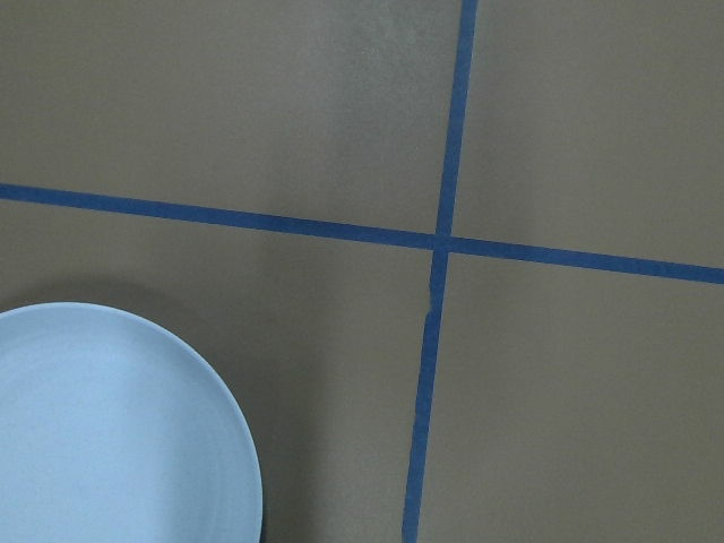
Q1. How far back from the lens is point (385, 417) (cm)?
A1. 32.4 cm or so.

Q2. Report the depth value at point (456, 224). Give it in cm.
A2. 33.0 cm.

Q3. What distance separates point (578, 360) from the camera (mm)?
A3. Close to 328 mm.

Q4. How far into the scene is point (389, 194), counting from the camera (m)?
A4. 0.330 m or so.

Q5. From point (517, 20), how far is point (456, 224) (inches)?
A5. Looks like 5.4 in.

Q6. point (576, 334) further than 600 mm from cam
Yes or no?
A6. No.

